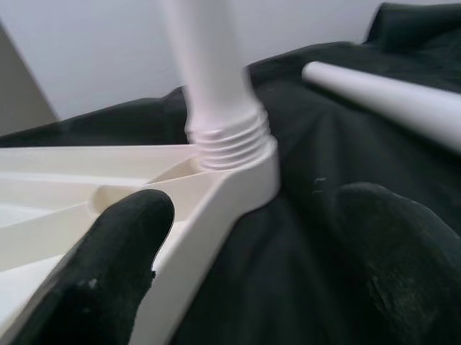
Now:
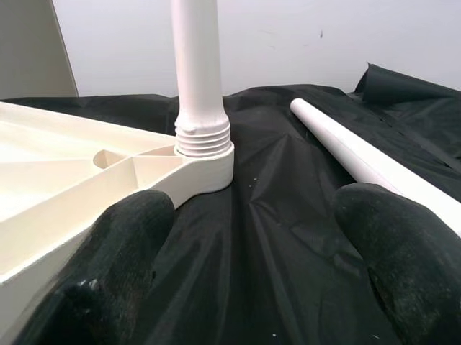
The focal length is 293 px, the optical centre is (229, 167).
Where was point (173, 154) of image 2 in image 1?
[197, 170]
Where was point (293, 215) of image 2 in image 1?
hidden
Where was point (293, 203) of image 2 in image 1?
hidden
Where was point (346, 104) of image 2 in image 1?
[369, 56]
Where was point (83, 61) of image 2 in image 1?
[53, 80]
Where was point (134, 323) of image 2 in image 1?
on the gripper
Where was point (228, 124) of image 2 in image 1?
[259, 113]
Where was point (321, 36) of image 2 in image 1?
out of view
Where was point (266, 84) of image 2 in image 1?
[264, 56]
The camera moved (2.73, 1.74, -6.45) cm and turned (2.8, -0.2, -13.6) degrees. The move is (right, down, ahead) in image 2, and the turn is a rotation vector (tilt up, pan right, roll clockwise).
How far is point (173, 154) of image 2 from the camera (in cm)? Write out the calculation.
Match in image 1: (197, 170)
Lens distortion: small
With the camera's turn undone = (197, 170) rotated by (-2.8, 0.2, 13.6) degrees = (196, 177)
Shift in x = 196 - 173 = 23 px
Pixels from centre = 196 - 229 = -33 px
Depth = (focal length * move right - pixels from centre * move ahead) / shift = (293 * 2.73 - (-33) * (-6.45)) / 23 = (799.89 - 212.85) / 23 = 587.04 / 23 = 25.5 cm
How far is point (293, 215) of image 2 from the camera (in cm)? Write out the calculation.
Match in image 1: hidden, so can't triangulate
Depth by eye ~ 19.2 cm
